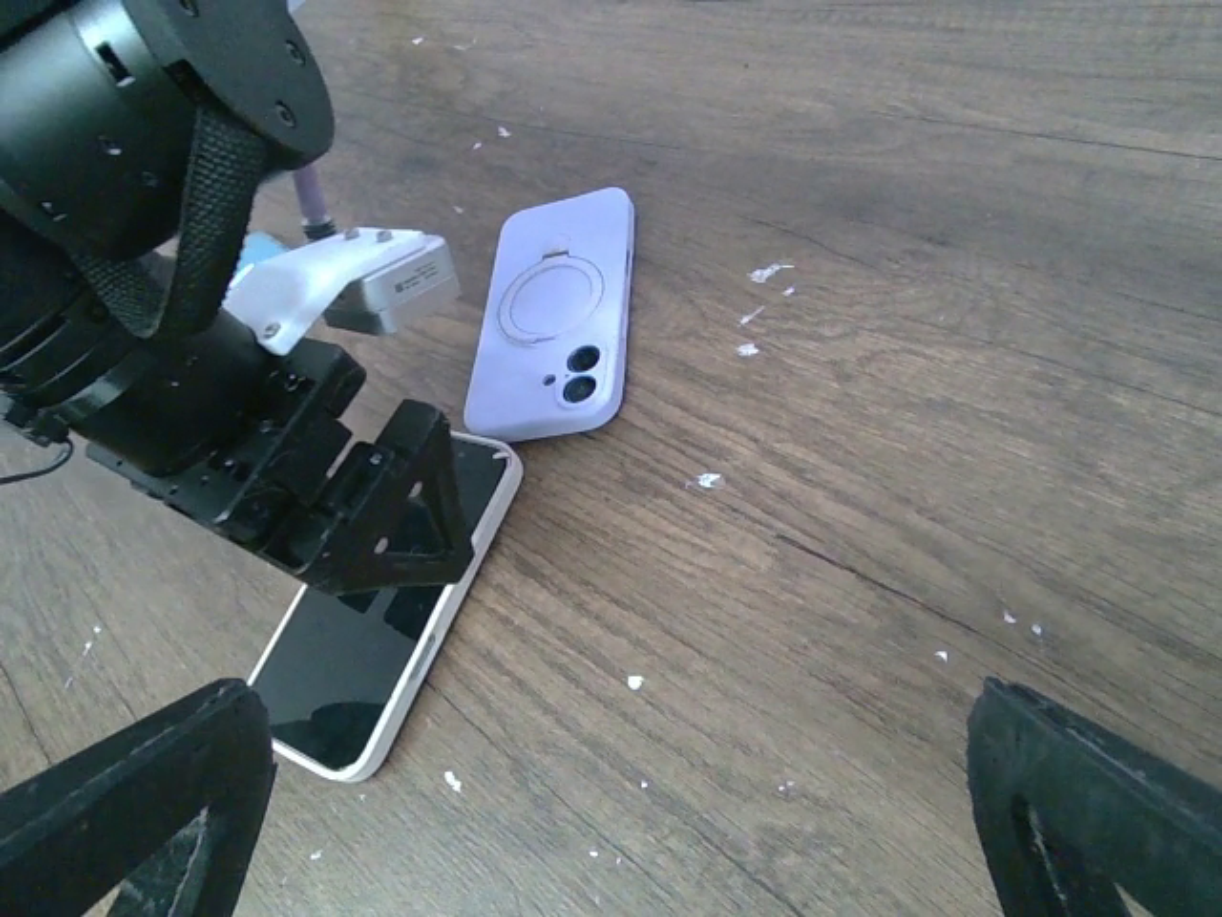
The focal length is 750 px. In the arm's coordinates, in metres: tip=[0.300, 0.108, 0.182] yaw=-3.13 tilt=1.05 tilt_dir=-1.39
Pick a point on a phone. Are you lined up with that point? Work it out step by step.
Phone: at (548, 373)
Going straight down, the gripper lands at: (775, 858)
Offset right in the picture ≈ -0.080 m
Offset up in the picture ≈ 0.201 m
Picture right, in the arm's axes = (cos(yaw), sin(yaw)) = (cos(-3.13), sin(-3.13)) = (-1.000, -0.012)
Picture up, in the arm's axes = (-sin(yaw), cos(yaw)) = (0.012, -1.000)
Move = offset right × picture right + offset up × picture up = -0.080 × (-1.000, -0.012) + 0.201 × (0.012, -1.000) = (0.082, -0.200) m
New position = tip + move = (0.300, 0.108) + (0.082, -0.200) = (0.382, -0.092) m
Length of the move = √(0.082² + (-0.200)²) = 0.216 m
Lined up (within 0.02 m)? 0.216 ≥ 0.02, so no
